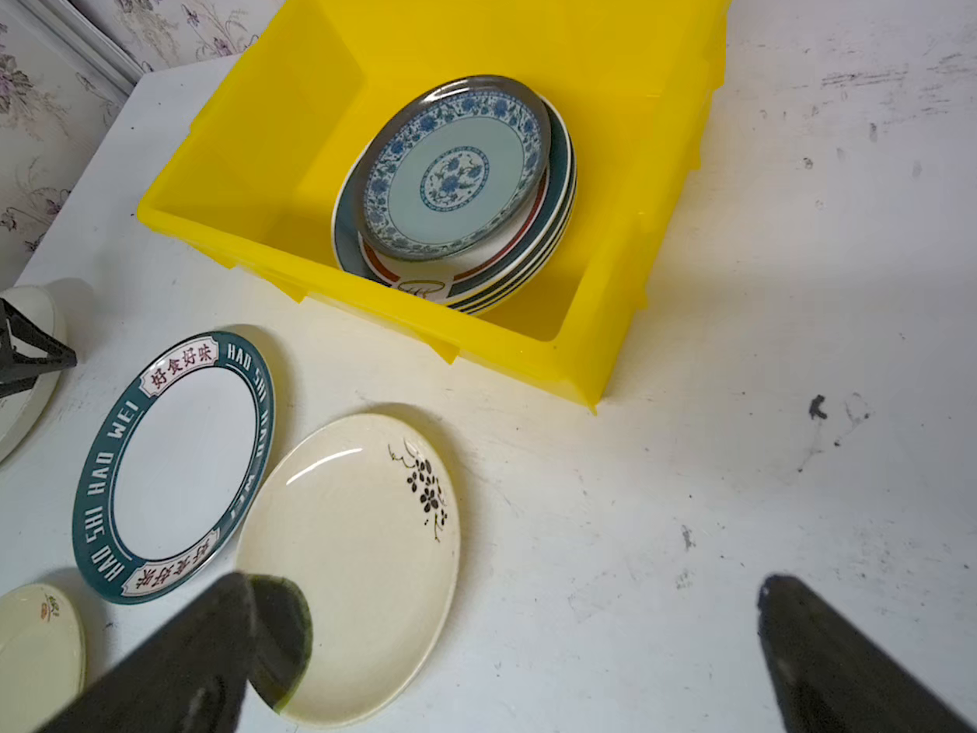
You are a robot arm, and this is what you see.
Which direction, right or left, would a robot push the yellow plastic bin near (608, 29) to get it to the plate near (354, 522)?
left
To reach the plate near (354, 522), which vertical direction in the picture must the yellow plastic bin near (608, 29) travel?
down
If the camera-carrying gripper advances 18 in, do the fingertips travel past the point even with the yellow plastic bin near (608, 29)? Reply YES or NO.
YES
